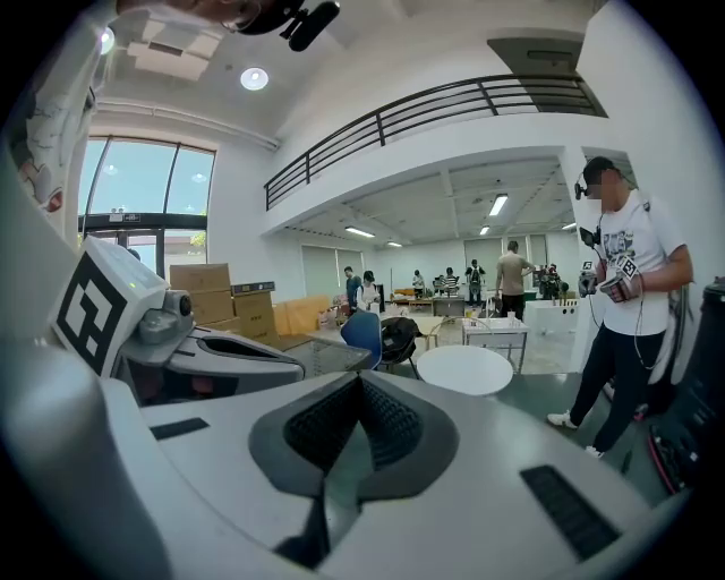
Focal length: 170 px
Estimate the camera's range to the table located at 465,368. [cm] 82 centimetres.
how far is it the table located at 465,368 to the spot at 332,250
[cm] 428 centimetres.
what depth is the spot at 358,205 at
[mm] 2879 millimetres.
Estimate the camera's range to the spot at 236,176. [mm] 2406 millimetres.
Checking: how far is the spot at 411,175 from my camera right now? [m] 1.79 metres.
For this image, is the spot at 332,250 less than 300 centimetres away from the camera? No.
